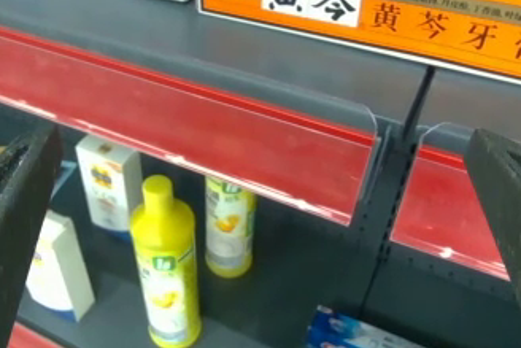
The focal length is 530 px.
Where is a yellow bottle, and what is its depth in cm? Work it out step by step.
Pixel: (164, 216)
Edges: (139, 264), (196, 261)
Size in the image = √((196 - 139)² + (264 - 261)²) = 57 px
Real size ≈ 5.3 cm
Distance from the camera = focal length · real size / size in the image = 530 · 5.3 / 57 = 49.3 cm
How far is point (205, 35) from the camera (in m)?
0.271
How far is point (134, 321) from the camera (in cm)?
60.9
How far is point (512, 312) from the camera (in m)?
0.618
